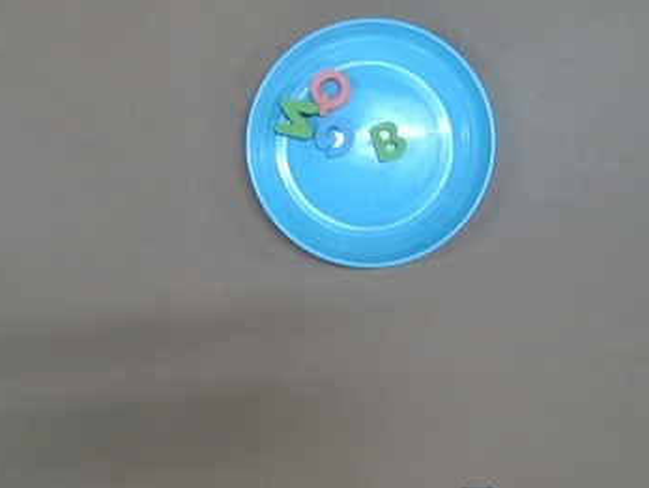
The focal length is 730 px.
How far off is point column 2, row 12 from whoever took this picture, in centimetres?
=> 60.4cm
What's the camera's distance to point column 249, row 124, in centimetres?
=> 58.2cm
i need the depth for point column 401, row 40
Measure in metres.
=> 0.583m
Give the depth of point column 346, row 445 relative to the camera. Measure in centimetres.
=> 61.4cm
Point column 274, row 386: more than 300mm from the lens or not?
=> yes
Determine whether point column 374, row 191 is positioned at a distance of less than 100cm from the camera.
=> yes
